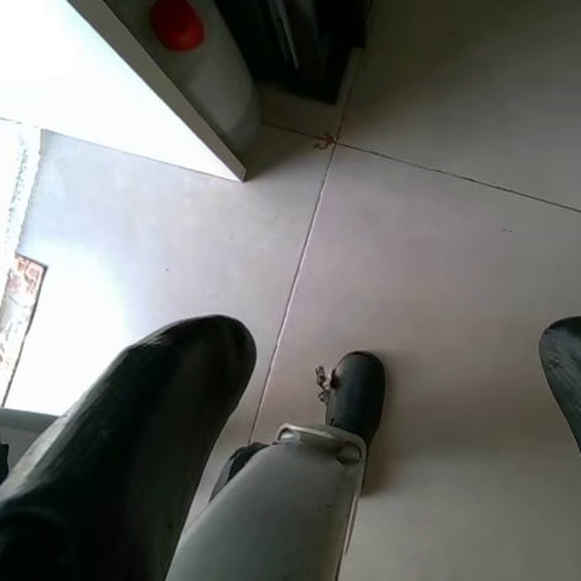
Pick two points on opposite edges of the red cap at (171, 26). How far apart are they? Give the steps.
Real size ~ 4.8 cm
Edge pixels: (151, 26), (203, 26)
Size in pixels = 203 - 151 = 52 px
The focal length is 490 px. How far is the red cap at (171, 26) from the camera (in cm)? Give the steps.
Distance = focal length * real size / size in pixels = 490 * 4.8 / 52 = 45.2 cm
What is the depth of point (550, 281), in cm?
69.7
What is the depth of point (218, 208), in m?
0.691
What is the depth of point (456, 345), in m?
0.690
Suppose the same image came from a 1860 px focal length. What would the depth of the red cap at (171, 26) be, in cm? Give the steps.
Distance = focal length * real size / size in pixels = 1860 * 4.8 / 52 = 171.7 cm
